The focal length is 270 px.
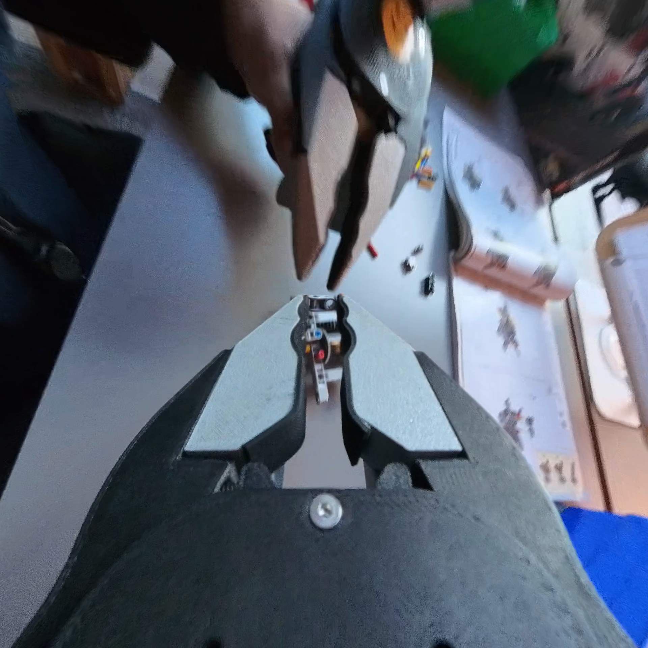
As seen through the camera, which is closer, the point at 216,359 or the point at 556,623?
the point at 556,623

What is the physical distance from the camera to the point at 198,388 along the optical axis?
0.262 ft

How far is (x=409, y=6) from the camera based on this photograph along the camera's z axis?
0.148m

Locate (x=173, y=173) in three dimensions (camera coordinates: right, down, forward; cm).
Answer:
(-12.2, -12.3, 22.1)

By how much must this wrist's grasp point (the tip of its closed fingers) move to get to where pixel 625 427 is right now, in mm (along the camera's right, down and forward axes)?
(459, 172, 261)

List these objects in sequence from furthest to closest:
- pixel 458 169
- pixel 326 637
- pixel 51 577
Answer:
pixel 458 169 > pixel 51 577 > pixel 326 637

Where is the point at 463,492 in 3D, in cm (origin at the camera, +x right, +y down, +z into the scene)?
(2.9, 3.5, 5.6)

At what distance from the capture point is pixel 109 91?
34.43 inches

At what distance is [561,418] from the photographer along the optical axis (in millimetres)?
345

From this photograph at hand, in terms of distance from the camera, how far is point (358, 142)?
178 mm

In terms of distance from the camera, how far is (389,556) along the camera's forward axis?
0.145 feet

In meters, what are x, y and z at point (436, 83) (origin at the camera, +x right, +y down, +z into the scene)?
(0.179, -0.382, 0.432)

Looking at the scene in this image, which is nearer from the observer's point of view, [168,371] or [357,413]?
[357,413]

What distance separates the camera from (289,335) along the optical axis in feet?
0.336

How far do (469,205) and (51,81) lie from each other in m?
1.300

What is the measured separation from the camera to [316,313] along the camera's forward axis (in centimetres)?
23.3

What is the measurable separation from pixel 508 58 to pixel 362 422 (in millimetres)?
635

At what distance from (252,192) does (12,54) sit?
1.260 m

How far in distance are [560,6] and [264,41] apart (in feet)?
2.115

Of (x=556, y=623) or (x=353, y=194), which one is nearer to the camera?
(x=556, y=623)

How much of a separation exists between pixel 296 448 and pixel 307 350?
139 mm

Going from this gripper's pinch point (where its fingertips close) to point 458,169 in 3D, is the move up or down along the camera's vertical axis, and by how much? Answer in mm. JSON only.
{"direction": "up", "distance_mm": 209}

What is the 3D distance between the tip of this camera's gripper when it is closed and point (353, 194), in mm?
74

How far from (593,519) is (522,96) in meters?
0.690

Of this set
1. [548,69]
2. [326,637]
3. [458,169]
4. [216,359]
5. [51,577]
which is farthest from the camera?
[548,69]

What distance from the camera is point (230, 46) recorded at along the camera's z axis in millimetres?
186

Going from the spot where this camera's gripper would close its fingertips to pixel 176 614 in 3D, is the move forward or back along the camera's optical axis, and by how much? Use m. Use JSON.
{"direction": "back", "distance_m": 0.114}
